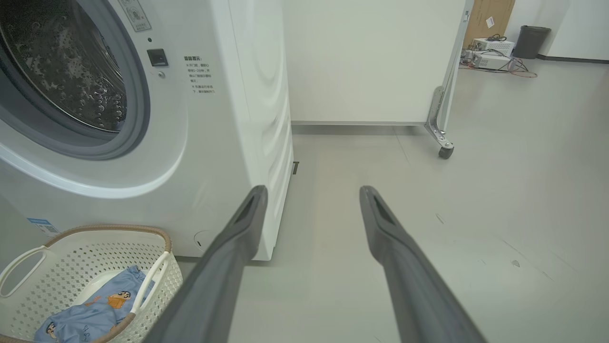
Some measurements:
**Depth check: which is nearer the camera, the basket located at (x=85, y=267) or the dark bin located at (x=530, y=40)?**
the basket

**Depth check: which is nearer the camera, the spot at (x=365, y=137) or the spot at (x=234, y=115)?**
the spot at (x=234, y=115)

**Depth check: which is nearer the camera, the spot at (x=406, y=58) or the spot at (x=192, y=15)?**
the spot at (x=192, y=15)

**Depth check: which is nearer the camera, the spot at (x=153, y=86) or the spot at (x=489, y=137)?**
the spot at (x=153, y=86)

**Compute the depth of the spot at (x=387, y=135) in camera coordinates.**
approximately 1149mm

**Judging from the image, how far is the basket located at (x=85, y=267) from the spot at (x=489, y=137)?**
approximately 1578mm

